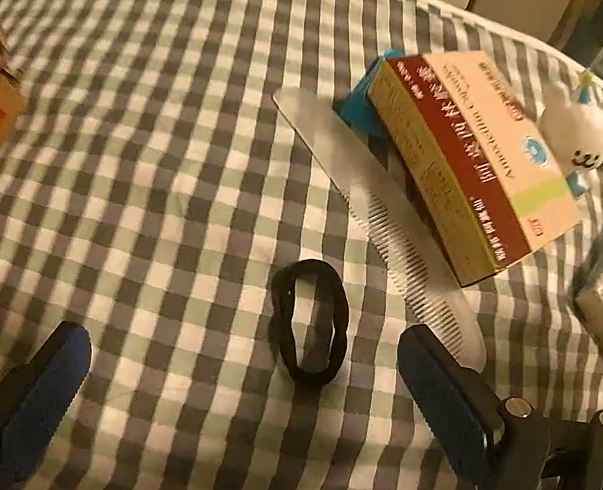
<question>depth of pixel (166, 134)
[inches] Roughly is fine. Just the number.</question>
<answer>6</answer>
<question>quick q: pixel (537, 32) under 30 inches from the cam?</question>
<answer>no</answer>
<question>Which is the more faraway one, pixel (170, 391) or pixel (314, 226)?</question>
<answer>pixel (314, 226)</answer>
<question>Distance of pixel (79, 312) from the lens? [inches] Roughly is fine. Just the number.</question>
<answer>5</answer>
